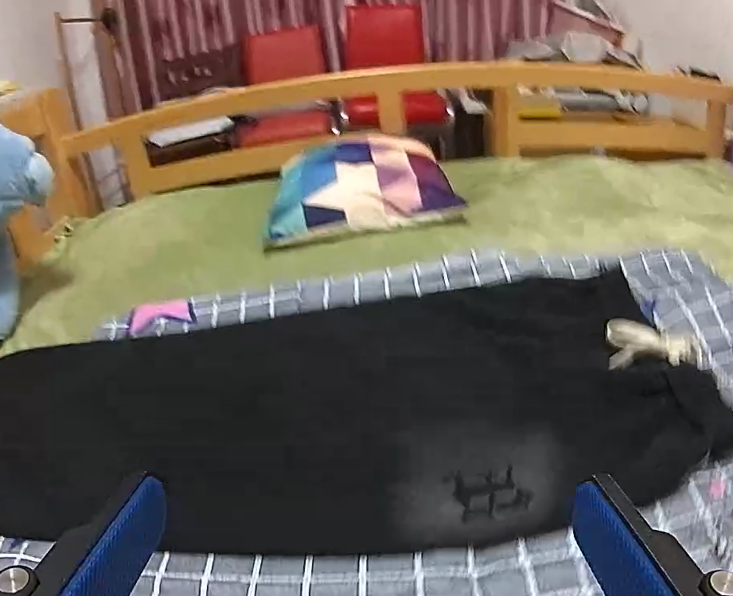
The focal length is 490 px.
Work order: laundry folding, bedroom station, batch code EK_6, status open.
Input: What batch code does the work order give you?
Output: The batch code on the work order is EK_6.
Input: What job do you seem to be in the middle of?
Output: I seem to be folding or handling a piece of clothing laid out on a bed.
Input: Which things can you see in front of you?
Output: Black garment, bed, cushion, red chairs, curtain, light blue plush
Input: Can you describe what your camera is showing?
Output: A black garment with a pale drawstring lies on a bed with checked and green covers, with a colorful cushion behind it and red chairs beyond the wooden bed rail.
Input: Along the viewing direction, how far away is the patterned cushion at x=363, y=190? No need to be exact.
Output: About 0.86m.
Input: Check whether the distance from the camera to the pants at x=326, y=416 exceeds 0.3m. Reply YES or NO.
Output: YES.
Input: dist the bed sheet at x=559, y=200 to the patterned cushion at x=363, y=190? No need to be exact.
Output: About 0.39m.
